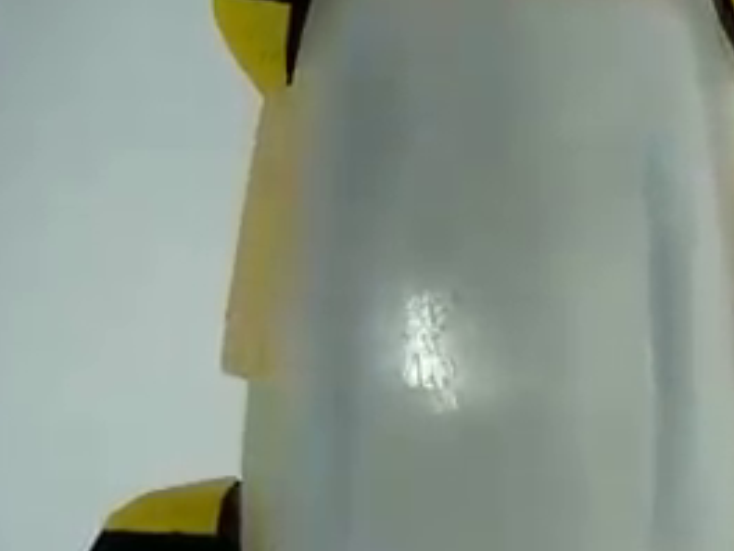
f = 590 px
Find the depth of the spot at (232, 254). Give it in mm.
196 millimeters.
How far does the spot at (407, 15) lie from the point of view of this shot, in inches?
6.4 inches.
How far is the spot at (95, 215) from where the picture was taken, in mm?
207 millimeters.
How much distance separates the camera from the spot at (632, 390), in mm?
127 millimeters.
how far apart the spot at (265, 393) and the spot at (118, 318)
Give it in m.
0.084 meters.
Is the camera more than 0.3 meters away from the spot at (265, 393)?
No.
